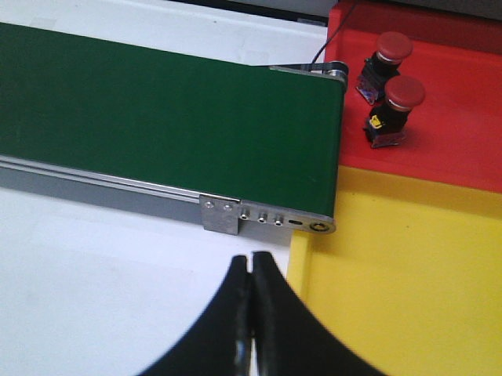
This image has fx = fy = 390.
gripper close to the yellow tray near x=403, y=283: should it move right or left to back off?
Answer: Left.
If the robot moves its gripper to the left, does the gripper head toward the red plastic tray near x=452, y=145? True or false?
Answer: False.
with the red button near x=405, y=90 stationary, does the gripper need to move left to line up with it? True or false?
Answer: False.
As the frame is displayed, does the yellow tray near x=403, y=283 sit down or up from the red button?
Answer: Down.
With a forward move of 20 centimetres, do the fingertips end up short of where they'd be level with the red plastic tray near x=452, y=145? True or false?
Answer: True.
